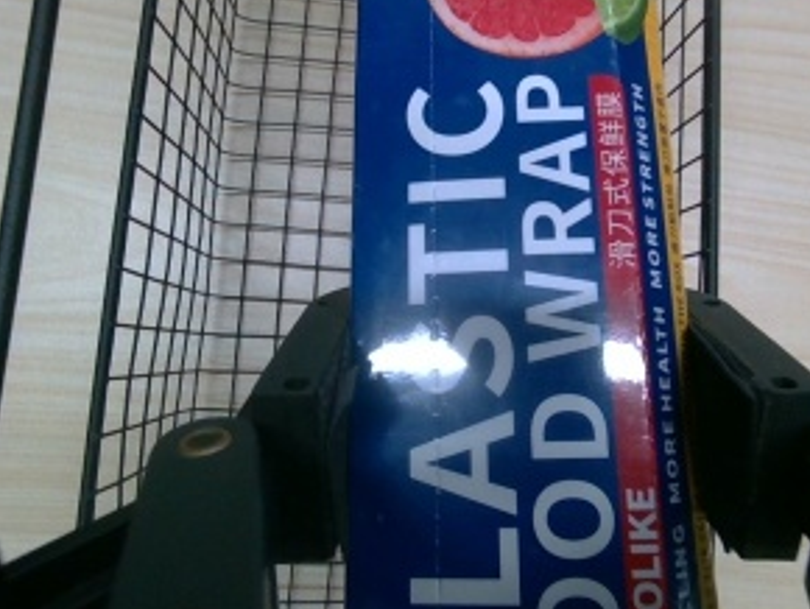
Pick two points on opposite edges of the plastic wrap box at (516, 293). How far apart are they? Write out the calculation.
Real size ≈ 4.3 cm
Edge pixels: (353, 293), (666, 293)
Size in pixels = 666 − 353 = 313 px
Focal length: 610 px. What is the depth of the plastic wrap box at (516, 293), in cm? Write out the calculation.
Depth = focal length × real size ÷ size in pixels = 610 × 4.3 ÷ 313 = 8.4 cm
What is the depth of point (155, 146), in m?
0.22
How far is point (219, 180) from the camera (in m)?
0.22
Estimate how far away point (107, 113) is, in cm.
21.9
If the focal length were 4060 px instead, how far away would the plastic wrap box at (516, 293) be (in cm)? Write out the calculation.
Depth = focal length × real size ÷ size in pixels = 4060 × 4.3 ÷ 313 = 55.8 cm
